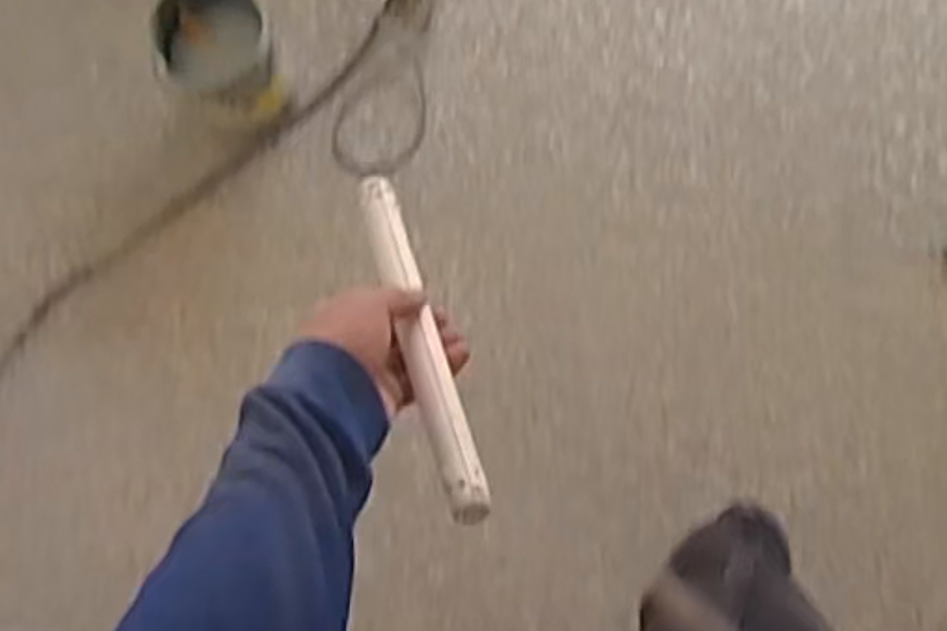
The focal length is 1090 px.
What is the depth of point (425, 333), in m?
0.678
